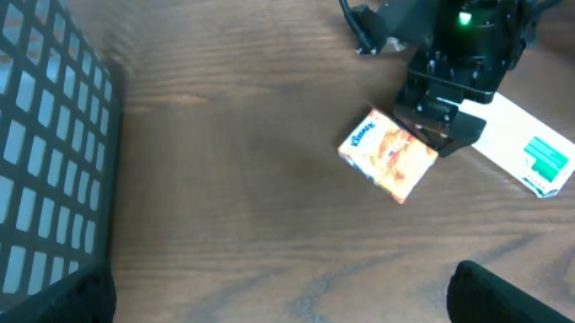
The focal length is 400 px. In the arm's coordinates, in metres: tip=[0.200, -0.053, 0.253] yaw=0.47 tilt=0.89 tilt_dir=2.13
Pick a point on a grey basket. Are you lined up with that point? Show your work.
Grey basket: pixel (3, 108)
Going straight down, the gripper lands at: (310, 312)
Gap right in the picture ≈ -0.176 m
Gap up in the picture ≈ 0.105 m
Picture right, in the arm's axes = (cos(yaw), sin(yaw)) = (cos(0.47), sin(0.47)) = (0.892, 0.453)
Picture up, in the arm's axes = (-sin(yaw), cos(yaw)) = (-0.453, 0.892)
Move = gap right × picture right + gap up × picture up = -0.176 × (0.892, 0.453) + 0.105 × (-0.453, 0.892) = (-0.205, 0.014) m
New position = tip + move = (0.200, -0.053) + (-0.205, 0.014) = (-0.005, -0.039) m
Length of the move = √((-0.205)² + 0.014²) = 0.205 m
Lined up (within 0.02 m)? 0.205 ≥ 0.02, so no
